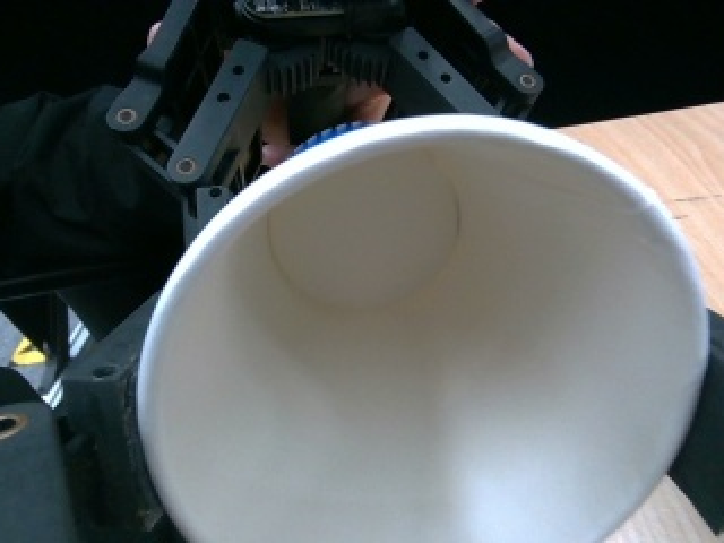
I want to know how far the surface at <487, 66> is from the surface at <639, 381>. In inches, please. 4 in.
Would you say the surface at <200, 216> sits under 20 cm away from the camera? Yes.
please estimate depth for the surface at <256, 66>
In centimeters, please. 14 cm.
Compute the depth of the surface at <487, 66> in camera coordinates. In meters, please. 0.15 m.
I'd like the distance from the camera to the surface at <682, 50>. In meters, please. 0.86 m.
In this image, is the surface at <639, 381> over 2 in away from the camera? Yes.
